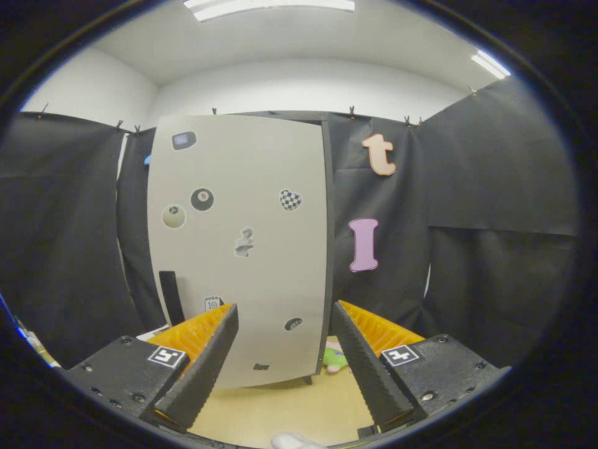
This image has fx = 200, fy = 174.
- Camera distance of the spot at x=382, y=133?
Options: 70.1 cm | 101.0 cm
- 101.0 cm
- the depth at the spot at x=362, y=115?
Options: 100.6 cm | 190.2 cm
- 100.6 cm
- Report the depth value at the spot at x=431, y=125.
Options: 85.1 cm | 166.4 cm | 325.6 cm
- 85.1 cm
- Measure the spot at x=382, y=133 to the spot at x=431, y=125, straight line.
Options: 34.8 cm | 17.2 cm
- 34.8 cm
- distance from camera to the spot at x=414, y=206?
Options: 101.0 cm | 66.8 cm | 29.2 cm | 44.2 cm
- 101.0 cm
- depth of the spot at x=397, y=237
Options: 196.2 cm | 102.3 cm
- 102.3 cm
